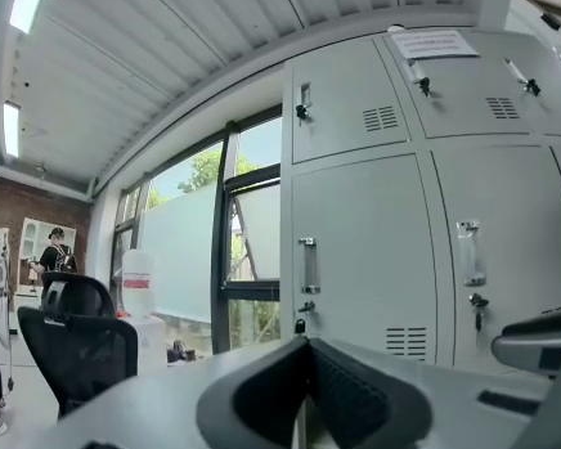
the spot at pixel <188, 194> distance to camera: 2.0 m
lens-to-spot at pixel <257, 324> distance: 1.3 m
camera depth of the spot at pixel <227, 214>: 1.6 m
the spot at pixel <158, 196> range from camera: 2.4 m
